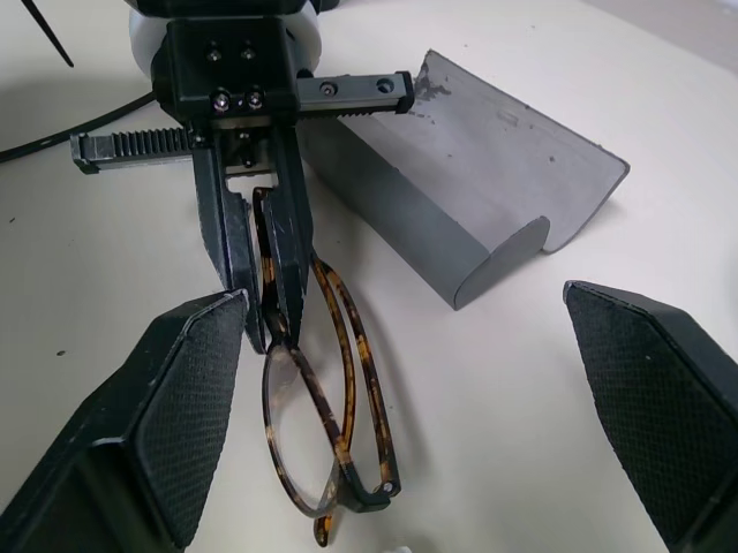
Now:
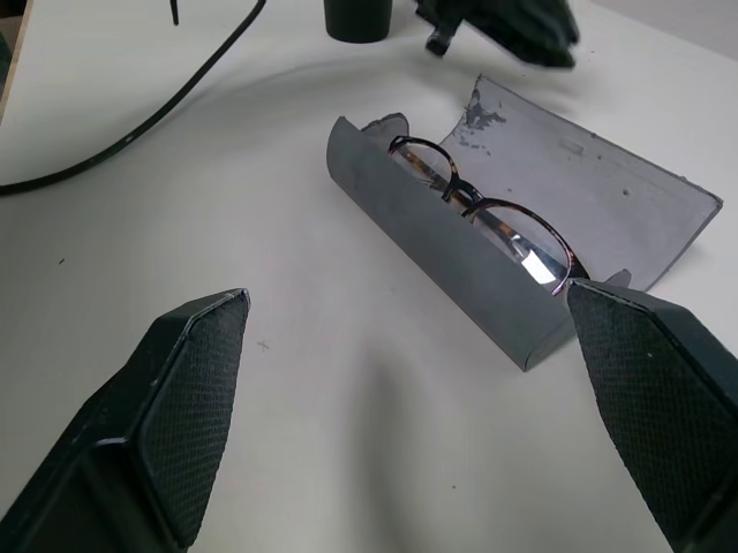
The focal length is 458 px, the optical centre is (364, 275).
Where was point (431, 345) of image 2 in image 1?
[376, 290]
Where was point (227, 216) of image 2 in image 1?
[183, 176]
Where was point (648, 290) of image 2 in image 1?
[566, 243]
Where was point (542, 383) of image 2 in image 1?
[471, 320]
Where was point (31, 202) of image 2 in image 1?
out of view
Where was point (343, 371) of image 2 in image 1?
hidden
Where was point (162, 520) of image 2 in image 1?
on the gripper
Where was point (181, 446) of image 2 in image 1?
on the gripper
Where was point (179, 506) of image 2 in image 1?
on the gripper
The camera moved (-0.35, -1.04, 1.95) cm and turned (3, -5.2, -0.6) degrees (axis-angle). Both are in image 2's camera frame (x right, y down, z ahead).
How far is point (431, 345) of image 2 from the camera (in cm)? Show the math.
Match in image 1: (376, 290)
Lens distortion: small
Corrected for the turn = (376, 290) rotated by (-3, 5.2, 0.6) degrees = (418, 315)
Shift in y = 315 - 345 = -30 px
Pixels from centre = 315 - 275 = 40 px
Depth = (focal length × move down - pixels from centre × move ahead) / shift = (458 × (-1.04) - 40 × 1.95) / (-30) = (-476.32 - 78) / (-30) = -554.32 / (-30) = 18.5 cm
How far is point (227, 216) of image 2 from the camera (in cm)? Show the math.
Match in image 1: (183, 176)
Lens distortion: small
Corrected for the turn = (183, 176) rotated by (-3, 5.2, 0.6) degrees = (232, 202)
Shift in y = 202 - 216 = -14 px
Pixels from centre = 202 - 275 = -73 px
Depth = (focal length × move down - pixels from centre × move ahead) / shift = (458 × (-1.04) - (-73) × 1.95) / (-14) = (-476.32 - (-142.35)) / (-14) = -333.97 / (-14) = 23.9 cm
